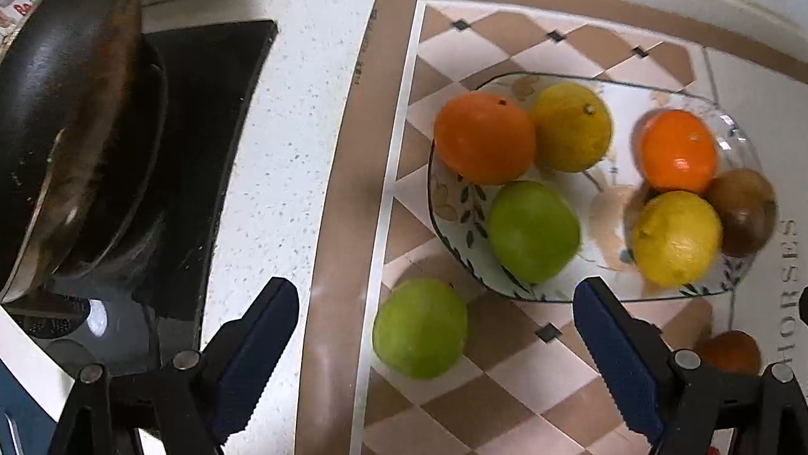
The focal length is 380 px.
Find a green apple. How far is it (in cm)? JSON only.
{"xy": [535, 235], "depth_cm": 20.1}
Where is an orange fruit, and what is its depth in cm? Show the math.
Position in the image: (484, 135)
Edge pixels: (434, 138), (535, 138)
Apparent size = 535 - 434 = 101 px
Real size: about 6.0 cm
Depth = focal length * real size / apparent size = 380 * 6.0 / 101 = 22.6 cm
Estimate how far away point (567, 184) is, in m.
0.258
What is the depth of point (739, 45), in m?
0.302
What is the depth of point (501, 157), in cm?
21.0
